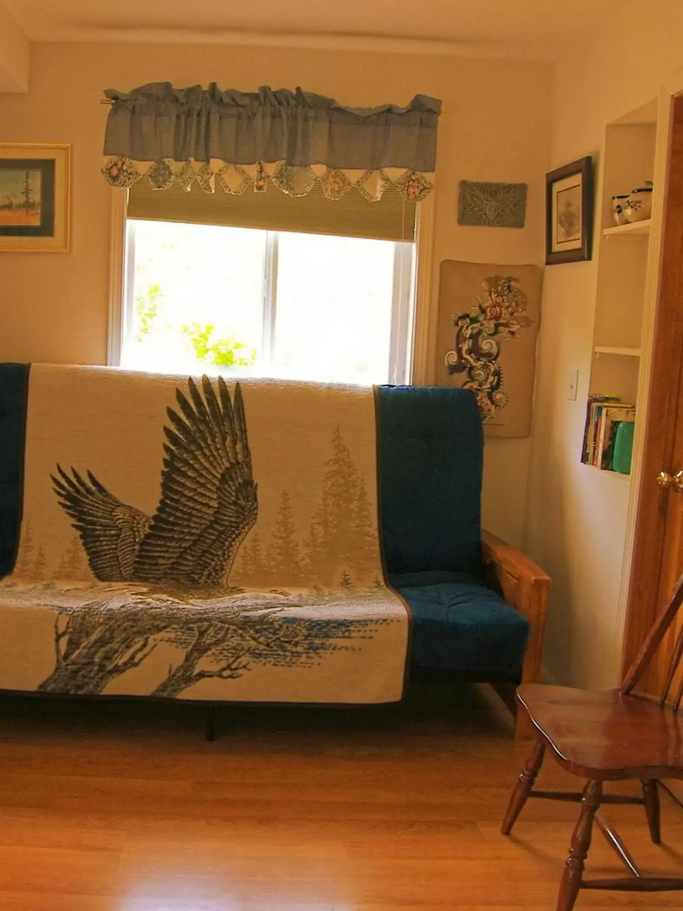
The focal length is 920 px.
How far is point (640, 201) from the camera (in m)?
2.79
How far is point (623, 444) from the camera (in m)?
2.84
